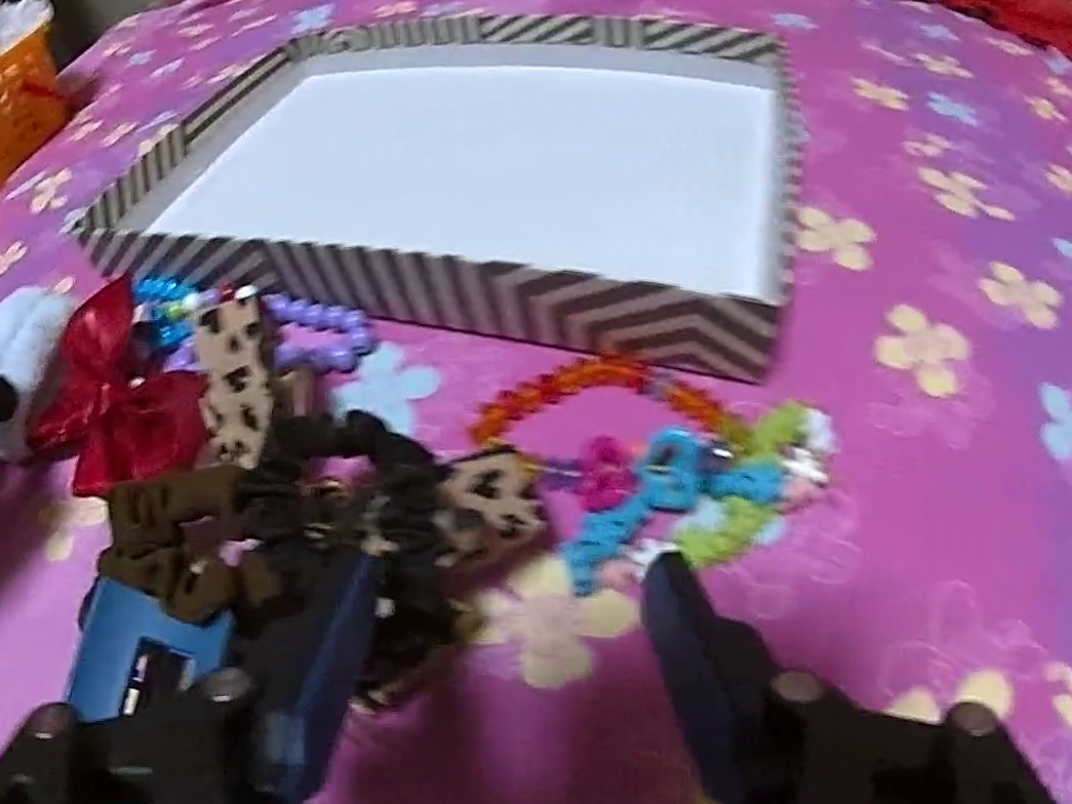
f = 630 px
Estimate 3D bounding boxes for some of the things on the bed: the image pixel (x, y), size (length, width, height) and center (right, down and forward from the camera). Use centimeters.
1. colorful beaded bracelet: [677, 470], [6.4, 2.8, 1.8], [3.6, 2.5, 16.3] cm

